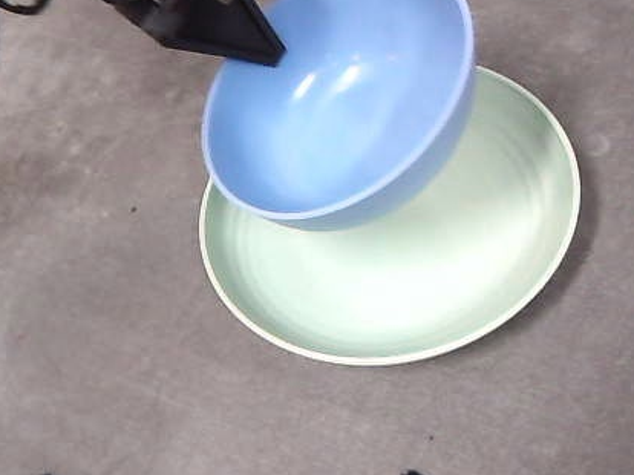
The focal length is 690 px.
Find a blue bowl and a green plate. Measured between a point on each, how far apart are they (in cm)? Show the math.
Blue bowl: at (345, 94), depth ≈ 38.7 cm
Green plate: at (414, 258), depth ≈ 37.9 cm
Gap across the image ≈ 9.9 cm
Depth gap = 38.7 - 37.9 = 0.8 cm
Distance = sqrt(gap across the image^2 + depth gap^2) = sqrt(9.9^2 + 0.8^2) = 9.9 cm
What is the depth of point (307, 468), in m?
0.346
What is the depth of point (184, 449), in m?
0.370
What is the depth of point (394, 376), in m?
0.355
